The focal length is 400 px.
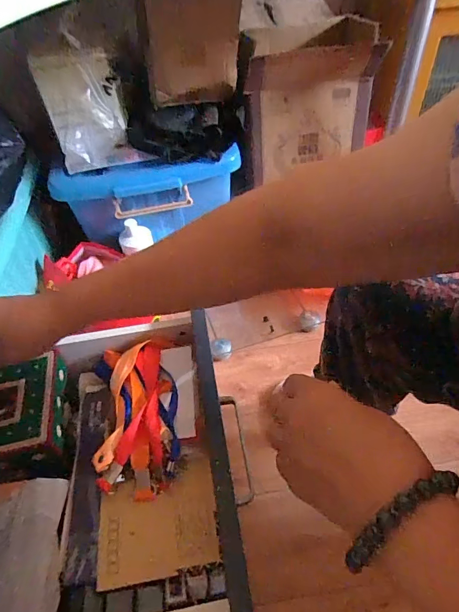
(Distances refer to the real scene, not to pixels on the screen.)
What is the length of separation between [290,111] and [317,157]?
143mm

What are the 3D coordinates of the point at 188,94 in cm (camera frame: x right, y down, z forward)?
(-8.6, -44.0, 83.6)

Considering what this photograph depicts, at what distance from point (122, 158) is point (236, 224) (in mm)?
652

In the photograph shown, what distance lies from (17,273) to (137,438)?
583 mm

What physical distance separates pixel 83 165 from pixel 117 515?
73.8 centimetres

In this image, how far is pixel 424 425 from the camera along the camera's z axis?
79.4 centimetres

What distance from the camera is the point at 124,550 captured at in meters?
0.387

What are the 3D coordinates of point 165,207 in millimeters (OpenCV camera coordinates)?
(-147, -225, 917)

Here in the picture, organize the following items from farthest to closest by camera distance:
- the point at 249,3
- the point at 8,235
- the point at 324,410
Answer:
the point at 249,3
the point at 8,235
the point at 324,410

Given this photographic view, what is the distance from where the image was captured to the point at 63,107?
808mm

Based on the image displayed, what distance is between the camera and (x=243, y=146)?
91.8 centimetres

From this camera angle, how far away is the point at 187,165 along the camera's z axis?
86.3 centimetres

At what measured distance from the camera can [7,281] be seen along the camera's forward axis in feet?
2.682

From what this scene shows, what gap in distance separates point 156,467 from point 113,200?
63.1cm

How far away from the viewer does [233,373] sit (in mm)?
930

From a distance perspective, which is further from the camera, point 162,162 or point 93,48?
point 162,162

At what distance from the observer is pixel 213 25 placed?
739mm

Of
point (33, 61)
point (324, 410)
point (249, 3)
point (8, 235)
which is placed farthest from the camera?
point (249, 3)

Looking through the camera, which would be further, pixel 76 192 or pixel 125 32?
pixel 76 192

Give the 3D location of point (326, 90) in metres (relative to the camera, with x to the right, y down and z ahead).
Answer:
(0.211, -0.469, 0.871)

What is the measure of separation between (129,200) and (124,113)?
0.181 meters

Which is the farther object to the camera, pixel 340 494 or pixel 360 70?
pixel 360 70

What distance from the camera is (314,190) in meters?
0.297
